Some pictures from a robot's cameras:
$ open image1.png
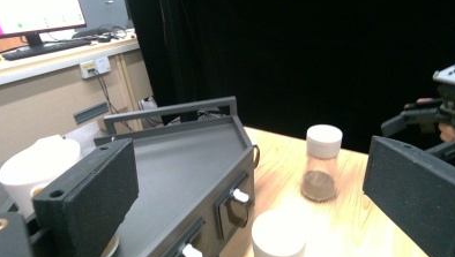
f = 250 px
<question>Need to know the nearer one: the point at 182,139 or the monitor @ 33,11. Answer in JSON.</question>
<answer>{"estimate": "point at 182,139"}</answer>
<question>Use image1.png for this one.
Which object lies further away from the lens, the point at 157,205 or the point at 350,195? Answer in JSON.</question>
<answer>{"estimate": "point at 350,195"}</answer>
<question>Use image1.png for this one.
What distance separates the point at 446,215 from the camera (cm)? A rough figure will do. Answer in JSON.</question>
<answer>{"estimate_cm": 7}</answer>
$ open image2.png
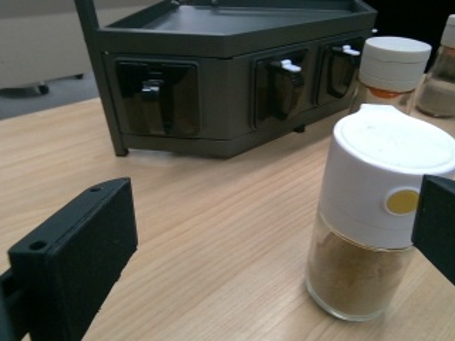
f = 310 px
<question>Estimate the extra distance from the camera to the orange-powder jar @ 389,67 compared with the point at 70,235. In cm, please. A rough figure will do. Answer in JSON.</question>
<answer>{"estimate_cm": 20}</answer>
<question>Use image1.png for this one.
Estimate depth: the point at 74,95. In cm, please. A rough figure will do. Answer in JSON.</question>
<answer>{"estimate_cm": 140}</answer>
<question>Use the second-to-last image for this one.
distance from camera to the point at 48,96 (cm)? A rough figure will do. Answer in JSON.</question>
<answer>{"estimate_cm": 129}</answer>
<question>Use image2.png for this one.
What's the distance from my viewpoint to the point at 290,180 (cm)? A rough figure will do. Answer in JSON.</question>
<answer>{"estimate_cm": 32}</answer>
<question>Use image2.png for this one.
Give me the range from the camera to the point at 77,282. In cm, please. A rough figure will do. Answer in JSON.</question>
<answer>{"estimate_cm": 7}</answer>
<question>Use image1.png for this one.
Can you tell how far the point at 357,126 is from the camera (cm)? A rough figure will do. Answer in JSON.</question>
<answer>{"estimate_cm": 113}</answer>
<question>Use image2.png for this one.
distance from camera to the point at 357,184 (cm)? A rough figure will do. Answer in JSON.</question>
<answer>{"estimate_cm": 15}</answer>
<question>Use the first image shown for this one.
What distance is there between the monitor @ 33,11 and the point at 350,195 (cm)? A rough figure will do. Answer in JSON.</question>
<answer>{"estimate_cm": 183}</answer>
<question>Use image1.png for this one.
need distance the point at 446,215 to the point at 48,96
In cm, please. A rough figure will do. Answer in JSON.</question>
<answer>{"estimate_cm": 159}</answer>
